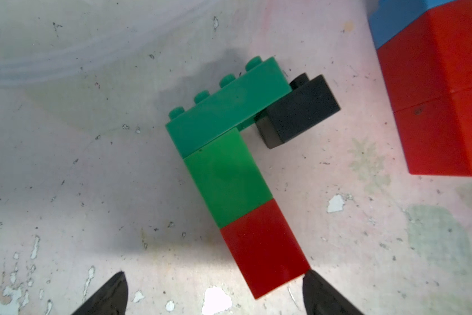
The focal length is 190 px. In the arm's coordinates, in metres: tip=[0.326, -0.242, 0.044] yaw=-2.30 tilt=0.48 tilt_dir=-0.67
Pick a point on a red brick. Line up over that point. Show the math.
Red brick: pixel (265, 245)
Going straight down, the gripper lands at: (216, 247)
Offset right in the image ≈ 0.024 m
Offset up in the image ≈ 0.015 m
Image right, in the arm's axes = (cos(yaw), sin(yaw)) = (cos(-2.30), sin(-2.30)) = (-0.666, -0.746)
Image up, in the arm's axes = (-sin(yaw), cos(yaw)) = (0.746, -0.666)
Move = offset right × image right + offset up × image up = 0.024 × (-0.666, -0.746) + 0.015 × (0.746, -0.666) = (-0.005, -0.028) m
Target = tip + move = (0.326, -0.242) + (-0.005, -0.028) = (0.321, -0.270) m
Length of the move = √((-0.005)² + (-0.028)²) = 0.028 m
Lined up to begin with (within 0.02 m)? 0.028 ≥ 0.02, so no
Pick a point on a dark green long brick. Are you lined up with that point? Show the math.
Dark green long brick: pixel (225, 108)
Going straight down, the gripper lands at: (216, 247)
Offset right in the image ≈ 0.006 m
Offset up in the image ≈ 0.076 m
Image right, in the arm's axes = (cos(yaw), sin(yaw)) = (cos(-2.30), sin(-2.30)) = (-0.666, -0.746)
Image up, in the arm's axes = (-sin(yaw), cos(yaw)) = (0.746, -0.666)
Move = offset right × image right + offset up × image up = 0.006 × (-0.666, -0.746) + 0.076 × (0.746, -0.666) = (0.053, -0.055) m
Target = tip + move = (0.326, -0.242) + (0.053, -0.055) = (0.379, -0.297) m
Length of the move = √(0.053² + (-0.055)²) = 0.076 m
Lined up (within 0.02 m)? 0.076 ≥ 0.02, so no
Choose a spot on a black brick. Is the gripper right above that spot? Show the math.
Black brick: pixel (301, 110)
Going straight down, the gripper lands at: (216, 247)
Offset right in the image ≈ 0.043 m
Offset up in the image ≈ 0.076 m
Image right, in the arm's axes = (cos(yaw), sin(yaw)) = (cos(-2.30), sin(-2.30)) = (-0.666, -0.746)
Image up, in the arm's axes = (-sin(yaw), cos(yaw)) = (0.746, -0.666)
Move = offset right × image right + offset up × image up = 0.043 × (-0.666, -0.746) + 0.076 × (0.746, -0.666) = (0.028, -0.083) m
Target = tip + move = (0.326, -0.242) + (0.028, -0.083) = (0.354, -0.325) m
Length of the move = √(0.028² + (-0.083)²) = 0.088 m
Lined up (within 0.02 m)? 0.088 ≥ 0.02, so no
